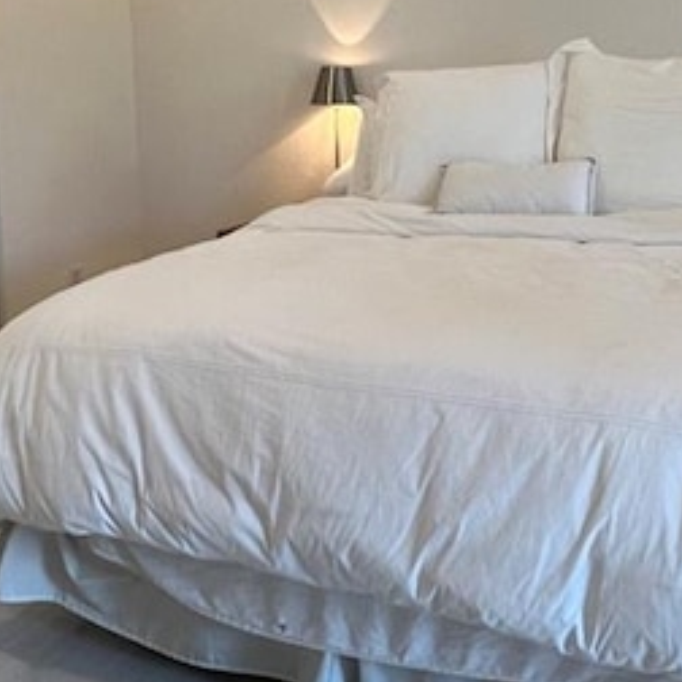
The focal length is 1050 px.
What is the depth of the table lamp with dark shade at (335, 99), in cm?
371.3
